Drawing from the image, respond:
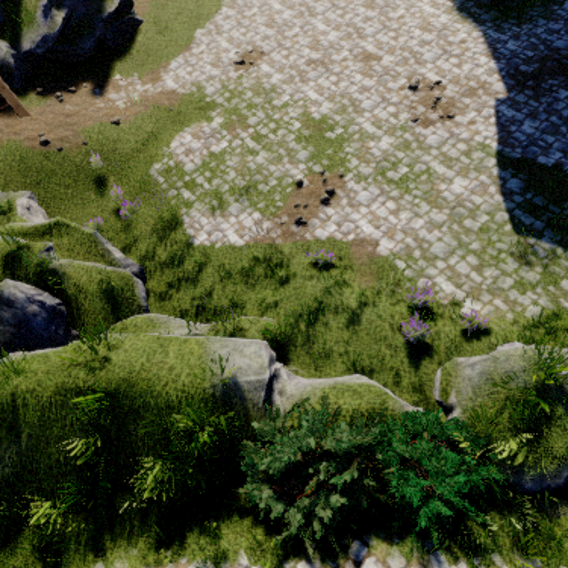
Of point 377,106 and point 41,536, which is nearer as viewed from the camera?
point 41,536

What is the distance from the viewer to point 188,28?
2150 centimetres

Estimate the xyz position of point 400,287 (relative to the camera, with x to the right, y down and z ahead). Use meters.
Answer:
(2.90, 0.11, 12.22)

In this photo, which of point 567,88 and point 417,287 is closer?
point 417,287

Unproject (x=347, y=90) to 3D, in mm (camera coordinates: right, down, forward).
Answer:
(2108, -6456, 16800)

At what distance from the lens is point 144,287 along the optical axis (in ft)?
45.7

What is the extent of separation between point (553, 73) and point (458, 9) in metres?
4.80

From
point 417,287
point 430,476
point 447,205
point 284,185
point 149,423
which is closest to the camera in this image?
point 430,476

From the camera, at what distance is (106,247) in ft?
44.9

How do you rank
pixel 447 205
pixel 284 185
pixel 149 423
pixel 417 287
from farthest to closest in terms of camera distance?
pixel 284 185
pixel 447 205
pixel 417 287
pixel 149 423

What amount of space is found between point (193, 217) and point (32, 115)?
7.86 meters

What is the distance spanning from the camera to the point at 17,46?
1863 centimetres

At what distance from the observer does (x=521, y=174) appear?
1324 cm

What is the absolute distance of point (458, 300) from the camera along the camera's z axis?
38.1 ft

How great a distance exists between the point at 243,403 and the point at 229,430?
0.52m

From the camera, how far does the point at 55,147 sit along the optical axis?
17204mm

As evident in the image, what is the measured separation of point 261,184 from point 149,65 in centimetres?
929

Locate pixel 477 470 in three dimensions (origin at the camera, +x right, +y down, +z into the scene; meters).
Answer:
(3.07, 2.98, 7.61)

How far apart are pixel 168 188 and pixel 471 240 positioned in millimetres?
9646

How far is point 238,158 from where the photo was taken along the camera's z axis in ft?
53.4

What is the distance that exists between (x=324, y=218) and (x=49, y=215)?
364 inches

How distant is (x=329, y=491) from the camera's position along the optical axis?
7348mm

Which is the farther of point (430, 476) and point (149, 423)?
point (149, 423)
